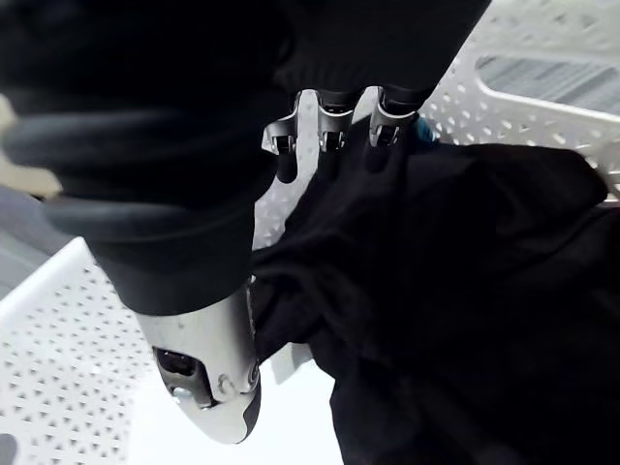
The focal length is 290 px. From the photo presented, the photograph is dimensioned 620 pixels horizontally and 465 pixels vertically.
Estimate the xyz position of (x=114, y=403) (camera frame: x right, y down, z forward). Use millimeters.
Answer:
(-169, 145, 264)

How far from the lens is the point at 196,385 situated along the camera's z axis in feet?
0.245

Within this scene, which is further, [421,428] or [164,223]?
[421,428]

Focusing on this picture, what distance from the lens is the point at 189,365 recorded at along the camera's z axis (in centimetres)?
7.2

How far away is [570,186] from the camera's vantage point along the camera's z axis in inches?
6.83

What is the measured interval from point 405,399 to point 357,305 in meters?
0.062

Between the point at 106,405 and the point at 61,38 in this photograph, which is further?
the point at 106,405

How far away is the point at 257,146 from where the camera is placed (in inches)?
2.31

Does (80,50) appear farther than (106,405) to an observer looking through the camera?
No

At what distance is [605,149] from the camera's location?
0.584ft

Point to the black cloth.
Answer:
(464, 292)

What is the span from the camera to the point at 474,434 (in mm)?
146

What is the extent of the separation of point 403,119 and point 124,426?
33.2 cm

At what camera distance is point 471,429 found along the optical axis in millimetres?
148

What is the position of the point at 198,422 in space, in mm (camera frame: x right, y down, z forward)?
(-30, 52, 85)

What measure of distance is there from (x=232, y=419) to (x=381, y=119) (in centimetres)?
13.4

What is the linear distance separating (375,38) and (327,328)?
7.21 inches

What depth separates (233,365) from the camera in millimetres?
76
